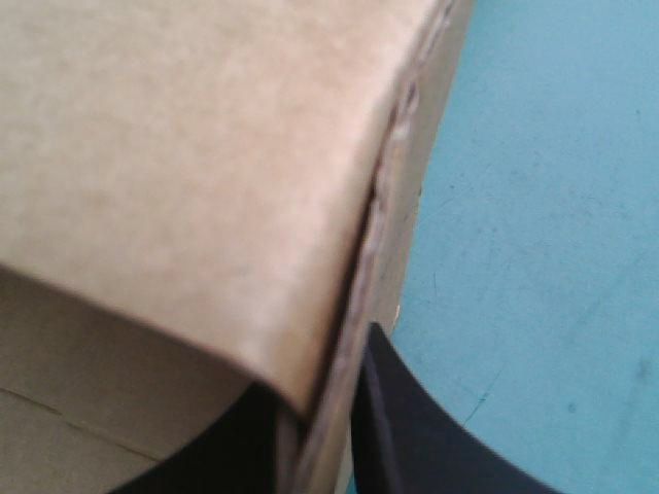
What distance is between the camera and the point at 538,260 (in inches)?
9.80

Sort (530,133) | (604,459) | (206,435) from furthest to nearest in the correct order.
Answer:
1. (530,133)
2. (604,459)
3. (206,435)

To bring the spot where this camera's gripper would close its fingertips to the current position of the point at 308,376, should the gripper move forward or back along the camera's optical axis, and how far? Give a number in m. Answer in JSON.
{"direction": "back", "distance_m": 0.031}

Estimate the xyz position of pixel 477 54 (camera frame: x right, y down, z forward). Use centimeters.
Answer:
(9.0, -10.2, 30.9)

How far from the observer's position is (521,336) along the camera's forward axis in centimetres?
23.3

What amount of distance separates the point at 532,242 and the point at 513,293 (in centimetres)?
3.0

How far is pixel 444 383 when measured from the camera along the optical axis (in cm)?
22.5

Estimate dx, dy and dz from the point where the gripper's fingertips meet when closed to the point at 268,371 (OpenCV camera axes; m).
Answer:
(-0.012, -0.006, -0.031)

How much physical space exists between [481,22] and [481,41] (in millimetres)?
16

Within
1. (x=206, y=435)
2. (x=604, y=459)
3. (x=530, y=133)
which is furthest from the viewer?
(x=530, y=133)

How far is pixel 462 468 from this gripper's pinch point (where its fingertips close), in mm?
59

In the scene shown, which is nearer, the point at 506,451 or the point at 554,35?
the point at 506,451

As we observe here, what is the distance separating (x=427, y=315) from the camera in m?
0.238

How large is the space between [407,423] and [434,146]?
221 mm

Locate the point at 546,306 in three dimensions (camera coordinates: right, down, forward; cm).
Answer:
(10.2, 3.9, 23.9)

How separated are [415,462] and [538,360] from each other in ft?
0.603

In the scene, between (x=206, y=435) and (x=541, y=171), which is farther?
(x=541, y=171)

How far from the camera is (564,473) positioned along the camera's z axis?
8.18 inches

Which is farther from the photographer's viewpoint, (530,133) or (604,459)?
(530,133)

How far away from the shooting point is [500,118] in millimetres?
287

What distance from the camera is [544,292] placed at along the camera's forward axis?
0.794 feet

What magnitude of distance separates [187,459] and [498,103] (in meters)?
0.272

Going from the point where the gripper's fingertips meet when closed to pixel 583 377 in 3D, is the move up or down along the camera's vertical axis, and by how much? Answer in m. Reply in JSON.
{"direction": "down", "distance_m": 0.035}

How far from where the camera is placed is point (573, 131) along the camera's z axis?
0.282 m

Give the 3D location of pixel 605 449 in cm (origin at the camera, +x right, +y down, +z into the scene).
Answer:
(11.4, 9.3, 21.1)

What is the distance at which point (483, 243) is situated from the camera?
25.4 cm

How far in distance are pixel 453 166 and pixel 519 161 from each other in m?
0.035
